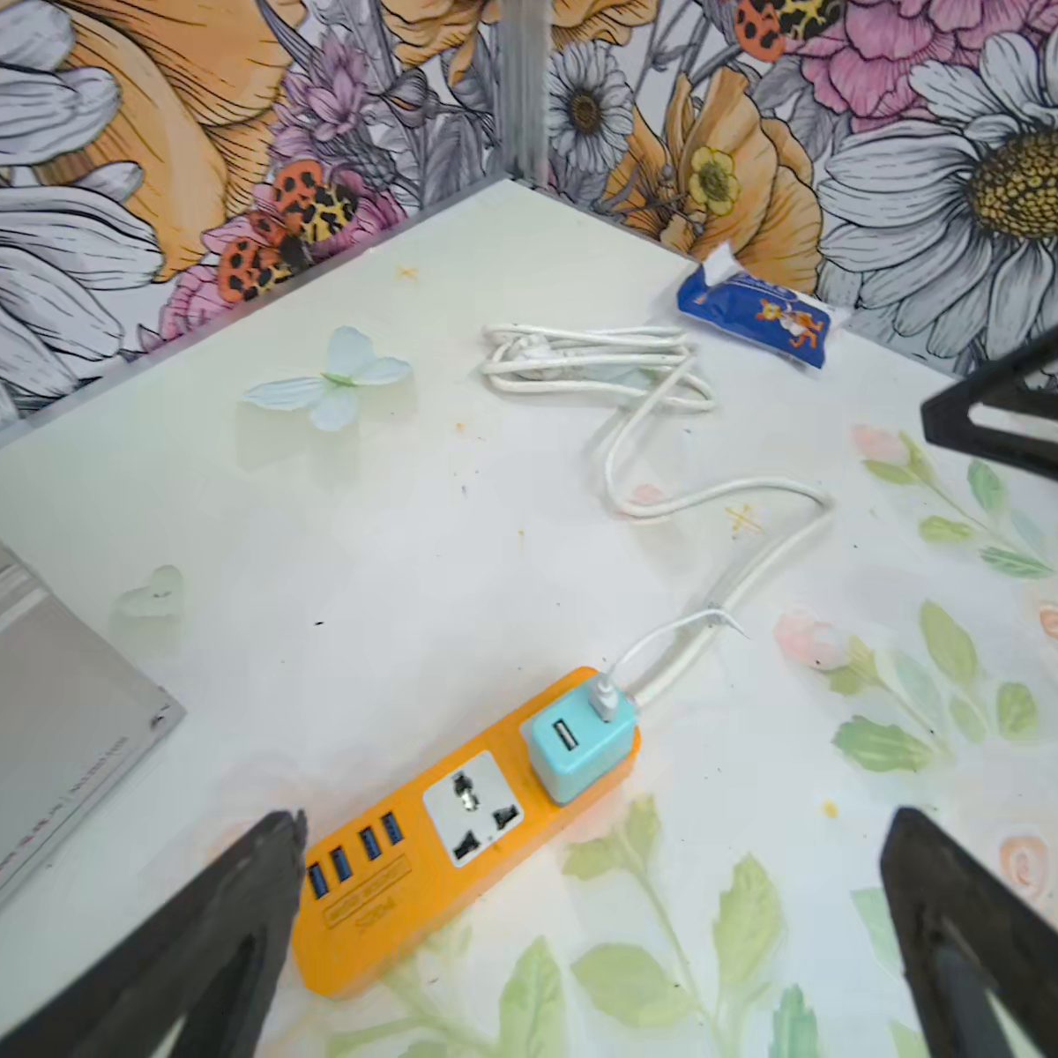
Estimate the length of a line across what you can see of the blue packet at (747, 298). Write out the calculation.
Physical size ≈ 13.1 cm
Edges: (692, 273), (826, 335)
Apparent size = √((826 − 692)² + (335 − 273)²) = 148 px
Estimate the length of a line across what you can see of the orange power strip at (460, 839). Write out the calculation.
Physical size ≈ 5.2 cm
Edges: (415, 780), (494, 883)
Apparent size = √((494 − 415)² + (883 − 780)²) = 130 px
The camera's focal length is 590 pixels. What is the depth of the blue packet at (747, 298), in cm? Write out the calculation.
Depth = focal length × physical size ÷ apparent size = 590 × 13.1 ÷ 148 = 52.2 cm
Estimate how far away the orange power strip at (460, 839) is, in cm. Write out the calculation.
Depth = focal length × physical size ÷ apparent size = 590 × 5.2 ÷ 130 = 23.6 cm
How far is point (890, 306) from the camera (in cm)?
60.5
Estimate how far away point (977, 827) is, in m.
0.302
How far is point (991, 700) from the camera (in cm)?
34.6
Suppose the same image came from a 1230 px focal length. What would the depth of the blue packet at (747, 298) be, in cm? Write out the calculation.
Depth = focal length × physical size ÷ apparent size = 1230 × 13.1 ÷ 148 = 108.9 cm
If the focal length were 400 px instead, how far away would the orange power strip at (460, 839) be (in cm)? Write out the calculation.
Depth = focal length × physical size ÷ apparent size = 400 × 5.2 ÷ 130 = 16.0 cm
